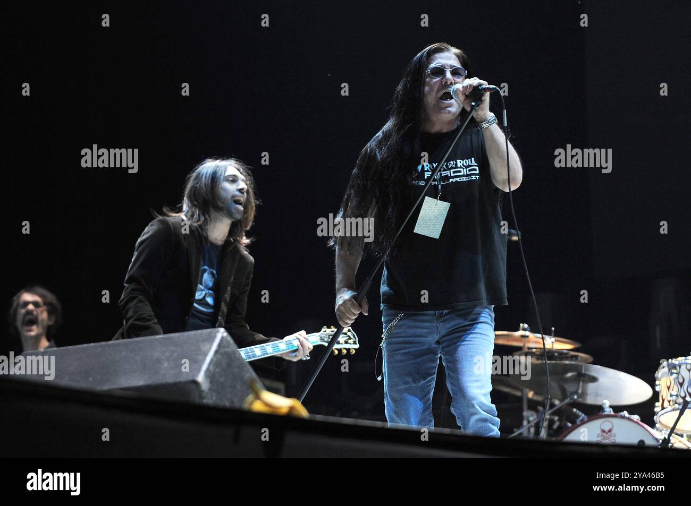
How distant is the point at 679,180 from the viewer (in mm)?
4262

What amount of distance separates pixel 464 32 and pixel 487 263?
250 centimetres

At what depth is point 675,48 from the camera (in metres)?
4.27

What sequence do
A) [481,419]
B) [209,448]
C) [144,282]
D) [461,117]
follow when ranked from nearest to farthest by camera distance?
1. [209,448]
2. [481,419]
3. [461,117]
4. [144,282]

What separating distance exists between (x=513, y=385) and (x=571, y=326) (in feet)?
1.65

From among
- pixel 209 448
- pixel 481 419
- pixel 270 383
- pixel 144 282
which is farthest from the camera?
pixel 270 383

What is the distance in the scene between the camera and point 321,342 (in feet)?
12.3

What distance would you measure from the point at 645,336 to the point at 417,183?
256 centimetres

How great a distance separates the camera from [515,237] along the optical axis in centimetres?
401

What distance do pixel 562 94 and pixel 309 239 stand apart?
1789mm

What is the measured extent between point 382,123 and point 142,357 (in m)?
3.48

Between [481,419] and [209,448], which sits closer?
[209,448]

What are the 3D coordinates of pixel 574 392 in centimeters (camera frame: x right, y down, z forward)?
(129, 79, 395)

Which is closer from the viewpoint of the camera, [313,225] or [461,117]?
[461,117]

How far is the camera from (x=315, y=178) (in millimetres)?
4301

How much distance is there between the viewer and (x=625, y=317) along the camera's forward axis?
14.1ft

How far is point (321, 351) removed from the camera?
4.35m

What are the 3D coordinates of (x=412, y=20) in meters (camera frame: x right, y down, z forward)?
(0.41, -1.44, 4.33)

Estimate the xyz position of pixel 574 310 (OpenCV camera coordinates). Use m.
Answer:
(1.40, 0.35, 4.28)

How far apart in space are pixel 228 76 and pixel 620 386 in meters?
2.88

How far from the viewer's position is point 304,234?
14.1 feet

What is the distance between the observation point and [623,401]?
12.9 feet

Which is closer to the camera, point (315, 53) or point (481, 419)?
point (481, 419)
